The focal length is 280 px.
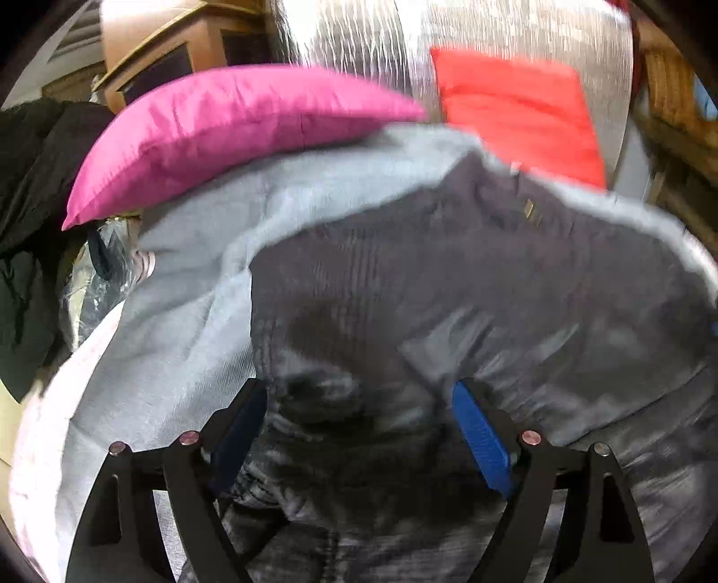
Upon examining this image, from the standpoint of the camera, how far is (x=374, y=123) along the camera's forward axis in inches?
10.10

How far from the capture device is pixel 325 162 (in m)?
0.306

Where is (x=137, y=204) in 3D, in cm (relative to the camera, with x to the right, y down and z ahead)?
(-25.8, -12.1, 22.9)

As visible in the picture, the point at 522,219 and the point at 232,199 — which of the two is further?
the point at 232,199

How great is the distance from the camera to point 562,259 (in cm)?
19.5

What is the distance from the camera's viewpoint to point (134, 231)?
304mm

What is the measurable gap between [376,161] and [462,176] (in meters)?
0.116

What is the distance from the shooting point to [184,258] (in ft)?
0.985

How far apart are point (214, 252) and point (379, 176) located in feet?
0.736

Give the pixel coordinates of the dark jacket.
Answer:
(471, 292)

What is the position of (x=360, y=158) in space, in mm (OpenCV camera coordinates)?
(3, -195, 323)

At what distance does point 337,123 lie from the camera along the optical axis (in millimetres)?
246

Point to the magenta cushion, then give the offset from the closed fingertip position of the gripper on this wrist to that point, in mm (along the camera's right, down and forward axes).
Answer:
[225, 130], offset (-132, -211, 78)

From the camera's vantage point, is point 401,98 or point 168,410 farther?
point 401,98

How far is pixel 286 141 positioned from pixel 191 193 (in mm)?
137

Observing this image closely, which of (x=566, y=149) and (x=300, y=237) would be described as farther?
(x=566, y=149)

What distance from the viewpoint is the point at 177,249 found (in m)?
0.302

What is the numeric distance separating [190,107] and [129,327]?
240mm

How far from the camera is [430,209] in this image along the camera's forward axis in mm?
245

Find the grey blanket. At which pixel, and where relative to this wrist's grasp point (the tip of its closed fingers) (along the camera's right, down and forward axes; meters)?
[180,323], offset (-0.162, -0.020, 0.083)
